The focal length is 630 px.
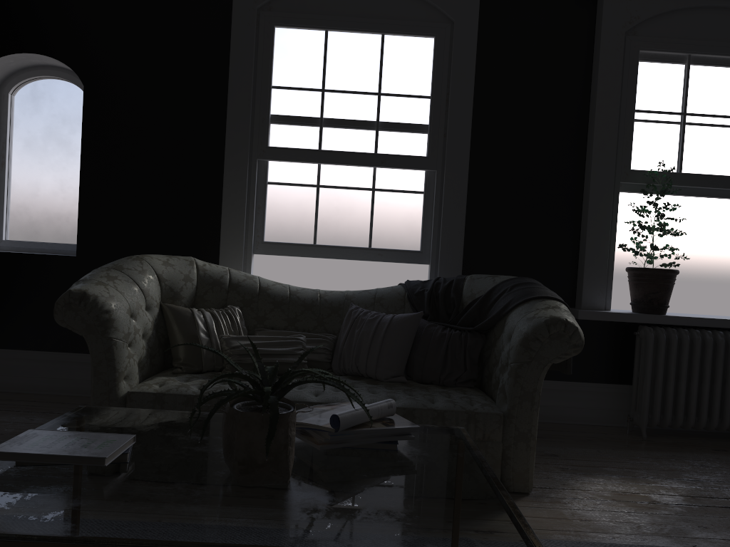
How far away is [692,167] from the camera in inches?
191

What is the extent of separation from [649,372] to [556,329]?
1768 millimetres

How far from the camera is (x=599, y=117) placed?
4783 mm

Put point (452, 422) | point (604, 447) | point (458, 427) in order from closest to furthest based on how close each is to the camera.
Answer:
point (458, 427) < point (452, 422) < point (604, 447)

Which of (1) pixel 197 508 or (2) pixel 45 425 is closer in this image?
(1) pixel 197 508

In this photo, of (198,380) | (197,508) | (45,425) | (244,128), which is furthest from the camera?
(244,128)

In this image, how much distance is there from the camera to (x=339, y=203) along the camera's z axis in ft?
16.0

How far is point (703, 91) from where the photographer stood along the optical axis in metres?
4.84

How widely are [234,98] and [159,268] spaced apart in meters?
1.54

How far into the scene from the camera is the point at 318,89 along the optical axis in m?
4.79

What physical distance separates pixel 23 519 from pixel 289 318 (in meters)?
2.90

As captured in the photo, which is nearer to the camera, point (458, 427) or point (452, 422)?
point (458, 427)

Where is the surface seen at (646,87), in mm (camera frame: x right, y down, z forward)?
(2152, -1523, 4836)

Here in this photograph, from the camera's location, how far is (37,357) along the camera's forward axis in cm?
490

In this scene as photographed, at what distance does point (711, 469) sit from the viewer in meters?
3.98

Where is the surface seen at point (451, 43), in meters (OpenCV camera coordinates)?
(0.66, -1.84, 4.79)

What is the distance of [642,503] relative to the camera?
3.29m

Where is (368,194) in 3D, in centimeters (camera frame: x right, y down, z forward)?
(3, -71, 489)

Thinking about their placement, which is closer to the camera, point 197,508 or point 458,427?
point 197,508

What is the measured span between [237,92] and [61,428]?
3298mm

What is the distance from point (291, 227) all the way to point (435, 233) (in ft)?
3.64

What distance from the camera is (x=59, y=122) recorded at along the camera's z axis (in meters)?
5.19

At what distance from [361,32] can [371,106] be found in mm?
556
